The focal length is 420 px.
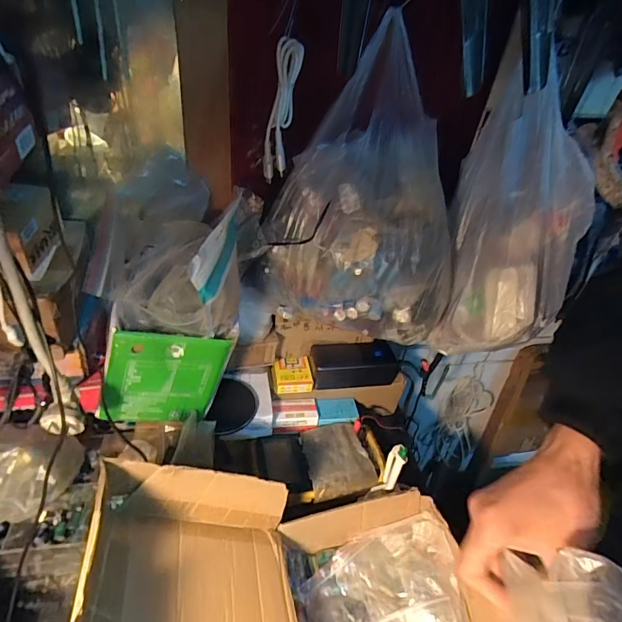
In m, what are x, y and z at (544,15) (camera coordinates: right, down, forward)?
(0.223, -0.283, 0.399)

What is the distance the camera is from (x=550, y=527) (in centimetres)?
31.7

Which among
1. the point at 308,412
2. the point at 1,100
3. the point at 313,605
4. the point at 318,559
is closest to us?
the point at 1,100

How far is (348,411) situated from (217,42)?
0.521 meters

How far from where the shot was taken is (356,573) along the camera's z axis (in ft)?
1.588

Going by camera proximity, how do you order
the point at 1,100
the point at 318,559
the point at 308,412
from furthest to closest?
the point at 308,412 → the point at 318,559 → the point at 1,100

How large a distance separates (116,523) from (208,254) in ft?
0.851

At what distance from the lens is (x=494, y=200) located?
1.638 ft

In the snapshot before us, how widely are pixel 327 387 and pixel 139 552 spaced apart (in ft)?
1.102

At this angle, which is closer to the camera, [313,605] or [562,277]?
[313,605]

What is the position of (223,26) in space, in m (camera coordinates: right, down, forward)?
(-0.096, -0.312, 0.457)

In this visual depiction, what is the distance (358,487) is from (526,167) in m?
0.456

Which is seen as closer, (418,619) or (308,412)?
(418,619)

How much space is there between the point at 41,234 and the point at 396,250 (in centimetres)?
41.7

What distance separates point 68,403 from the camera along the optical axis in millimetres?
375

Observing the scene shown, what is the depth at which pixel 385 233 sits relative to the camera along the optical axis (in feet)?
1.477

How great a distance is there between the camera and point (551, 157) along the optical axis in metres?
0.490

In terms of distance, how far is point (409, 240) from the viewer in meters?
0.457

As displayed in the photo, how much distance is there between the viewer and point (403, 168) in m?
0.455

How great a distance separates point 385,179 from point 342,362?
290 millimetres

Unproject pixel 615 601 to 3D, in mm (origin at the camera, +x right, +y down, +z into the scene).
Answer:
(182, 174, 249)

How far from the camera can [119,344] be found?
41.9cm

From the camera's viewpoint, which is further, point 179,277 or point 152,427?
point 152,427
